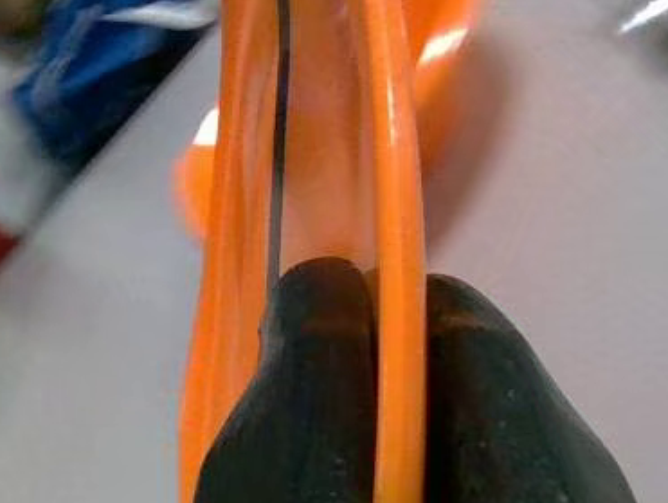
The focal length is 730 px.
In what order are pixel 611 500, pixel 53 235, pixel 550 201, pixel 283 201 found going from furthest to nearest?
pixel 53 235 → pixel 550 201 → pixel 283 201 → pixel 611 500

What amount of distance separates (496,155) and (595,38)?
52mm

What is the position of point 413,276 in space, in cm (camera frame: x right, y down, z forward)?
(0.8, 0.2, 6.9)

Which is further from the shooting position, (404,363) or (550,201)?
(550,201)

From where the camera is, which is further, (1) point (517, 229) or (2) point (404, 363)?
(1) point (517, 229)

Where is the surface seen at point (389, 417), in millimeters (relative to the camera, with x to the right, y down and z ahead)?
(5, 14, 63)

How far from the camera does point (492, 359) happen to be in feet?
0.23

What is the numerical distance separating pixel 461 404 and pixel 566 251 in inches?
6.41

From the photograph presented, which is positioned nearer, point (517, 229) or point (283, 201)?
point (283, 201)

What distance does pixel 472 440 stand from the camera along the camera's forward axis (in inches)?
2.46

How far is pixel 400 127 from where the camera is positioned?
7.3 centimetres

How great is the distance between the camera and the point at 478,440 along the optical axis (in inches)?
2.45

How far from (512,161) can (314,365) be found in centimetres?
20.3

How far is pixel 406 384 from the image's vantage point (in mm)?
65

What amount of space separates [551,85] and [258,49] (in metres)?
0.12

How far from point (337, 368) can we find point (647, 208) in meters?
0.16

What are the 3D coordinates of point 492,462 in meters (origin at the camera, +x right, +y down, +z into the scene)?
(0.013, 0.017, 0.060)

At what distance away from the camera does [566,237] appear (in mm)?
220

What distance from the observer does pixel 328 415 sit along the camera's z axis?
63 mm

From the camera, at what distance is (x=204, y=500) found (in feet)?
0.20

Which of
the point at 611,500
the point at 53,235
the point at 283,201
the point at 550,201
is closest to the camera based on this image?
the point at 611,500

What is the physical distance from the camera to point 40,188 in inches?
38.64
